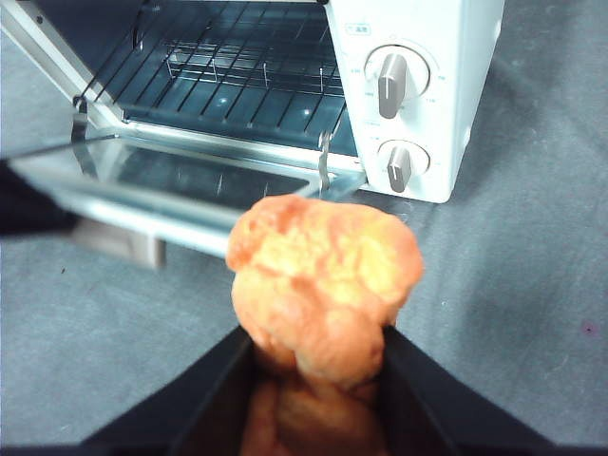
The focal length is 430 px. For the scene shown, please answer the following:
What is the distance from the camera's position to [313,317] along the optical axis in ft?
0.320

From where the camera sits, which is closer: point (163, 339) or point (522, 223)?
point (522, 223)

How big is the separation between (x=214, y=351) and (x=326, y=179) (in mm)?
274

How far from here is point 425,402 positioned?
0.077 meters

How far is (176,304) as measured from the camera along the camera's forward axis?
381 mm

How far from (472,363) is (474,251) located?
88 mm

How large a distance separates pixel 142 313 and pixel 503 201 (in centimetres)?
32.8

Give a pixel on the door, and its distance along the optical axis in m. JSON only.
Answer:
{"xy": [191, 175], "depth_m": 0.457}

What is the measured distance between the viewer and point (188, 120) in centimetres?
47.4

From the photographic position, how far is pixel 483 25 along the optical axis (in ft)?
0.913

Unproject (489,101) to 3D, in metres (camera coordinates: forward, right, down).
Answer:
(0.414, 0.171, -0.121)

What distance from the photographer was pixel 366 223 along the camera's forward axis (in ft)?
0.361

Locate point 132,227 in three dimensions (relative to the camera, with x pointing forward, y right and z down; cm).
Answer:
(21.0, -8.8, 0.0)

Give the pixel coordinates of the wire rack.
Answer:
[248,66]

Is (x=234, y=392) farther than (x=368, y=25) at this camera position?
No

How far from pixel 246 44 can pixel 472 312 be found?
37.7cm

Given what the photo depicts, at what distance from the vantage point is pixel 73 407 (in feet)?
1.161

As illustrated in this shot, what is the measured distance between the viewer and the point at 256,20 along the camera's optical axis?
1.639 ft

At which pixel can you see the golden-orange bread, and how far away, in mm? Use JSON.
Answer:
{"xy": [323, 275], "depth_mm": 104}

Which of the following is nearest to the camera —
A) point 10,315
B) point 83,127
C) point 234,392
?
point 234,392
